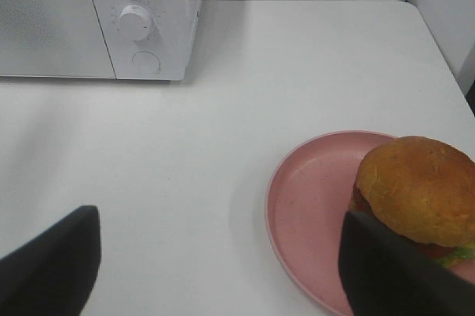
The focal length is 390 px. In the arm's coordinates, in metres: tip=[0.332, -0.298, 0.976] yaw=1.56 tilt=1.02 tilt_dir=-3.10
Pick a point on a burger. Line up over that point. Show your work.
Burger: at (420, 190)
Spot straight below the gripper: below the image
Offset right in the image ≈ 0.132 m
Offset up in the image ≈ 0.089 m
Image right, in the arm's axes = (cos(yaw), sin(yaw)) = (cos(1.56), sin(1.56)) = (0.011, 1.000)
Image up, in the arm's axes = (-sin(yaw), cos(yaw)) = (-1.000, 0.011)
Move = offset right × image right + offset up × image up = 0.132 × (0.011, 1.000) + 0.089 × (-1.000, 0.011) = (-0.088, 0.133) m
New position = tip + move = (0.332, -0.298) + (-0.088, 0.133) = (0.244, -0.165) m
Distance to move = √((-0.088)² + 0.133²) = 0.159 m
Already lined up (within 0.02 m)? 0.159 ≥ 0.02, so no
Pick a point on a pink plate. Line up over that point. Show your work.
Pink plate: at (310, 196)
Spot straight below the gripper: below the image
Offset right in the image ≈ 0.075 m
Offset up in the image ≈ 0.144 m
Image right, in the arm's axes = (cos(yaw), sin(yaw)) = (cos(1.56), sin(1.56)) = (0.011, 1.000)
Image up, in the arm's axes = (-sin(yaw), cos(yaw)) = (-1.000, 0.011)
Move = offset right × image right + offset up × image up = 0.075 × (0.011, 1.000) + 0.144 × (-1.000, 0.011) = (-0.143, 0.077) m
New position = tip + move = (0.332, -0.298) + (-0.143, 0.077) = (0.189, -0.221) m
Distance to move = √((-0.143)² + 0.077²) = 0.162 m
Already lined up (within 0.02 m)? 0.162 ≥ 0.02, so no
